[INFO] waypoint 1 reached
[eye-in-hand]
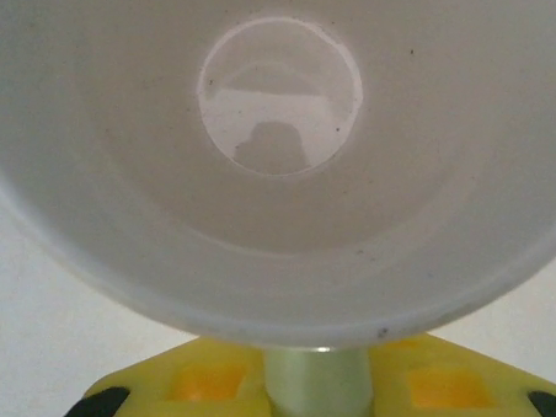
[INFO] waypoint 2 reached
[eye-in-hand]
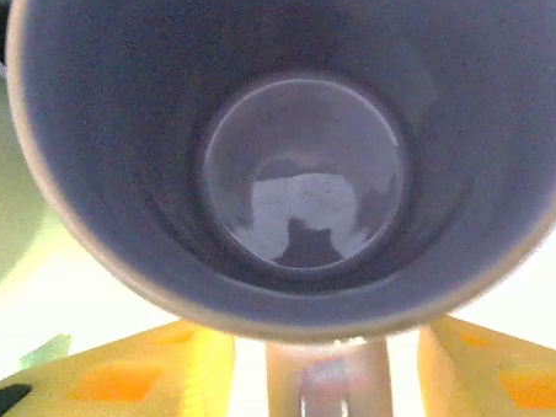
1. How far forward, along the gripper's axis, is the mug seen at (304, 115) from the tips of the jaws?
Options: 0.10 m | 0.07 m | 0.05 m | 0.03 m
0.07 m
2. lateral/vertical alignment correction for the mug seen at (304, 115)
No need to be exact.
Left 0.01 m / up 0.02 m
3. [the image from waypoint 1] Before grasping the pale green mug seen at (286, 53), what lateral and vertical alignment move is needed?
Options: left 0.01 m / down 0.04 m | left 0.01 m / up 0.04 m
left 0.01 m / up 0.04 m
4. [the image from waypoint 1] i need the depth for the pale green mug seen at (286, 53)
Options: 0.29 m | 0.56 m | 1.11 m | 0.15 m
0.15 m
